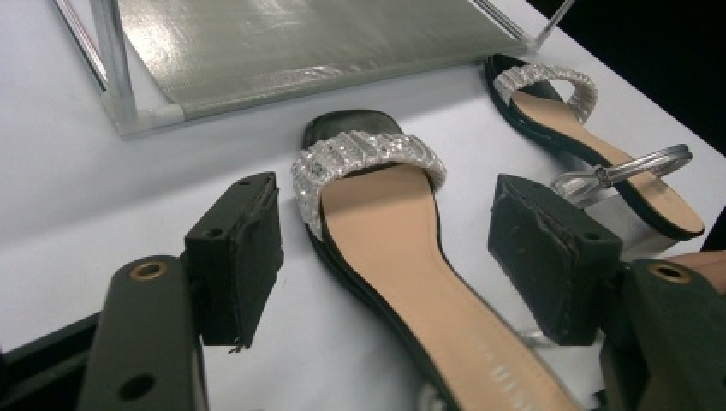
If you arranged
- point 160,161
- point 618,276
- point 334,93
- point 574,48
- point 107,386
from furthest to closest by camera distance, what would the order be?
point 574,48
point 334,93
point 160,161
point 618,276
point 107,386

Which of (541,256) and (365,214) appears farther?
(365,214)

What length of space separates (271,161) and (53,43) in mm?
147

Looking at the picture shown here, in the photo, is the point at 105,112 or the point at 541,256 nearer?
the point at 541,256

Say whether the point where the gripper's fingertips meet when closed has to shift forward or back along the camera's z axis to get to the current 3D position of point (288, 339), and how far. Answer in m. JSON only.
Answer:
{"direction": "forward", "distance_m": 0.066}

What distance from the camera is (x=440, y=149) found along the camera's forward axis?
293 millimetres

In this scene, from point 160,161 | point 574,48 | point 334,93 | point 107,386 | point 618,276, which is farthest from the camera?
point 574,48

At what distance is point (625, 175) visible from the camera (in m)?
0.25

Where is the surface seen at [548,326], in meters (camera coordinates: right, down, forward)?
(0.042, 0.027, 0.083)

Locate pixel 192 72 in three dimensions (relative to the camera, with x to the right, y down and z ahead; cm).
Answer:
(-11.3, -8.9, 24.6)

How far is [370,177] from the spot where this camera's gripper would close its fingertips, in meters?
0.12

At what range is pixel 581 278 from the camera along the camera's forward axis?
0.243 ft

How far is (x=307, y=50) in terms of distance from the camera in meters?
0.30

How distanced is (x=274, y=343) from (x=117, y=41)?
0.15 meters

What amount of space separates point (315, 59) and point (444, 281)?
0.21m

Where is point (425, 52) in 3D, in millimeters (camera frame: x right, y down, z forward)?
(62, -153, 370)

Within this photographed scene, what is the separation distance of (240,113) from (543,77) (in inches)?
10.64

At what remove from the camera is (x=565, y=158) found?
352mm

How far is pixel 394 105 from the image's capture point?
306 millimetres

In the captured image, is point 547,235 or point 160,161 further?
point 160,161

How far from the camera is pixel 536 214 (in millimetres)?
87

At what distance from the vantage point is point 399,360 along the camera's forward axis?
186mm

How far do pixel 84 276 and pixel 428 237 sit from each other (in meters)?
0.17

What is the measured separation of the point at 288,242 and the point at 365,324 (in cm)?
6.0

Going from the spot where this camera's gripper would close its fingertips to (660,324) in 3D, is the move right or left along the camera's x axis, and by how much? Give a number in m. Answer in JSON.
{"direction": "right", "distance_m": 0.041}

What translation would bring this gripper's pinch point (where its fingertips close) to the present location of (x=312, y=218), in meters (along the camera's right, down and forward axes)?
(-0.032, 0.011, 0.091)

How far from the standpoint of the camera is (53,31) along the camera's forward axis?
0.23m
